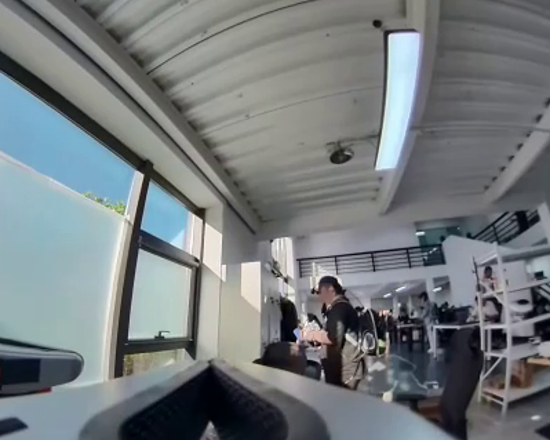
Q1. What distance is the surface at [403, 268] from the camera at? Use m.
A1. 5.06m

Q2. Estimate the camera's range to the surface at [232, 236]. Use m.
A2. 2.35m

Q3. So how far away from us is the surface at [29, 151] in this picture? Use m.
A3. 0.63m

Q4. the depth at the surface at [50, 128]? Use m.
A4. 0.77m

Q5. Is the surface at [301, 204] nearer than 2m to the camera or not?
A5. nope

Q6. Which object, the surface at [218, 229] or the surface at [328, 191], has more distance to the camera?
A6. the surface at [328, 191]

